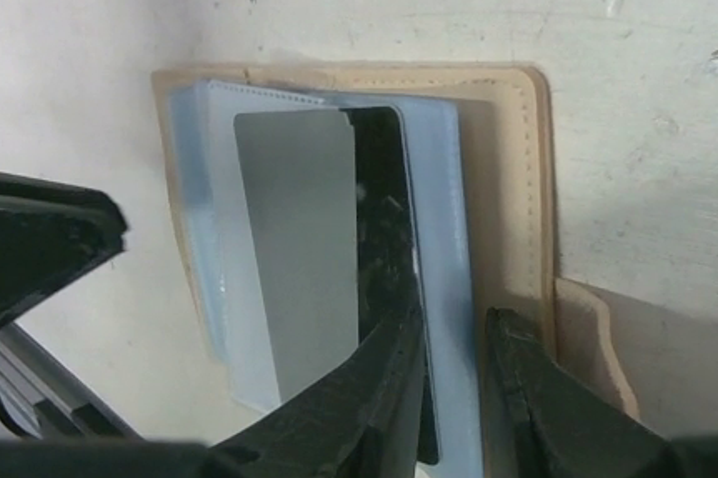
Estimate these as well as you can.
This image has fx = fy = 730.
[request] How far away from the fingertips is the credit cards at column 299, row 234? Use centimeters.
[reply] about 6.2 cm
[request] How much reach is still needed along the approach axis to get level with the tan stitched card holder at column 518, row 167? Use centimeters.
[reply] about 1.8 cm
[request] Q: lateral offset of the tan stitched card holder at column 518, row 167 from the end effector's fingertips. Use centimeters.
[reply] right: 1.3 cm
